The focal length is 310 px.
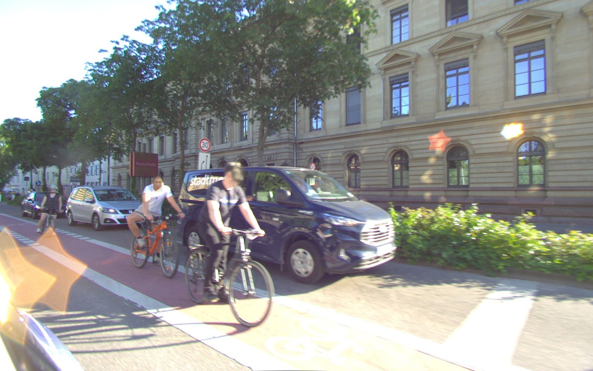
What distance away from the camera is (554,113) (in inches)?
597

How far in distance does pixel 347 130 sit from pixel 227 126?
12.9 metres

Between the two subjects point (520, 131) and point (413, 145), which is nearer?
point (520, 131)

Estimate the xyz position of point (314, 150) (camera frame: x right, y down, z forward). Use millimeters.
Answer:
(1824, -2603, 24536)

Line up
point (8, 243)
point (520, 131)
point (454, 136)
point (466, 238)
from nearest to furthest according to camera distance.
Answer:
point (466, 238) < point (8, 243) < point (520, 131) < point (454, 136)

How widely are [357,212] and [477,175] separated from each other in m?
15.6

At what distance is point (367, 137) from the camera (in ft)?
71.0

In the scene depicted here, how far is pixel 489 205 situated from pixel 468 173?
7.48ft

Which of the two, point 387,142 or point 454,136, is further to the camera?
point 387,142

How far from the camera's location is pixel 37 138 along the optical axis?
25.0 meters

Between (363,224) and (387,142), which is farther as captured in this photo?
(387,142)

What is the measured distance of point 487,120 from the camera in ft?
55.6

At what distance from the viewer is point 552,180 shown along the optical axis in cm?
1518

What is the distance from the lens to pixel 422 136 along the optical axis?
63.1ft

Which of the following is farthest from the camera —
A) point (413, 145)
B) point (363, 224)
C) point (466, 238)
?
point (413, 145)

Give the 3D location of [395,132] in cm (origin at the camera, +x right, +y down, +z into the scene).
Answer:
(681, -333, 2031)

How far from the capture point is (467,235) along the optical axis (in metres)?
5.97

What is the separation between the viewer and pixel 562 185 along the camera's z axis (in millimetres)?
14948

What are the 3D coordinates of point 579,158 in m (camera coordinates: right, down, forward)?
(13.59, -1.19, 14.54)

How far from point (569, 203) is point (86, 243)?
20.0m

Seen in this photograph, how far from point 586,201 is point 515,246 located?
1295cm

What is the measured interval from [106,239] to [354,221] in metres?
8.52

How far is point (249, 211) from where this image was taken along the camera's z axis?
12.9 ft
